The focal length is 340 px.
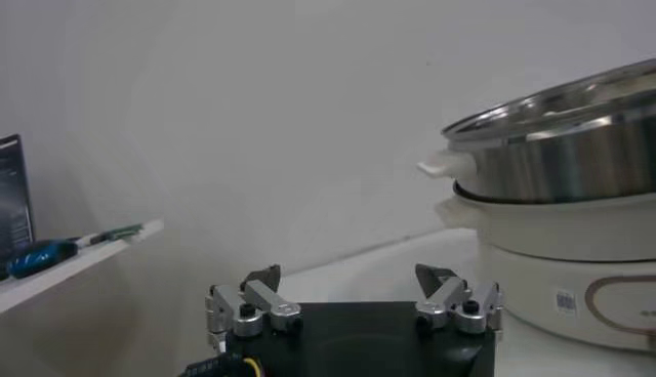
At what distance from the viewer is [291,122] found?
2.267 feet

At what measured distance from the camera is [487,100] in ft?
2.122

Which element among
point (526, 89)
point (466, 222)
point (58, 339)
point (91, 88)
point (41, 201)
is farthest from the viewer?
point (58, 339)

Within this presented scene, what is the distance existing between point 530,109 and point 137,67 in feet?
2.410

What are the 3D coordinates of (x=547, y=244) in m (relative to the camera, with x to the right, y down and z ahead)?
(0.192, 0.047, 0.297)

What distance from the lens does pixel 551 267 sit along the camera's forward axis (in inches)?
11.83

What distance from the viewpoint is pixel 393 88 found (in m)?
0.659

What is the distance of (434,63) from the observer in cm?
64.1

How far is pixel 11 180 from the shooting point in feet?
2.168

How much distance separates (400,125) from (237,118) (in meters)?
0.335

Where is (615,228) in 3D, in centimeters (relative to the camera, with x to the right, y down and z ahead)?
(22.0, 2.9, 25.8)

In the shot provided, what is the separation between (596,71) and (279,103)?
604 millimetres

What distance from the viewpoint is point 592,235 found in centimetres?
26.8

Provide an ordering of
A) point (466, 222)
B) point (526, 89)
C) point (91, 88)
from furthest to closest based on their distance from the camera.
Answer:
point (91, 88) > point (526, 89) > point (466, 222)

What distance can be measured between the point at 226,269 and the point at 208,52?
1.546 ft

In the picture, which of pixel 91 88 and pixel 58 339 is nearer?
pixel 91 88

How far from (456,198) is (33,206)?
0.935 m

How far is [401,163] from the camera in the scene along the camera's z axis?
2.257 ft

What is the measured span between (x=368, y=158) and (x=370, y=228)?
15.1 centimetres

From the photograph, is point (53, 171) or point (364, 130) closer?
point (364, 130)

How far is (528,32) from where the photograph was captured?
2.016ft

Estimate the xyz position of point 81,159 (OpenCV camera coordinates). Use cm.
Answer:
(-56.2, -7.3, 75.0)
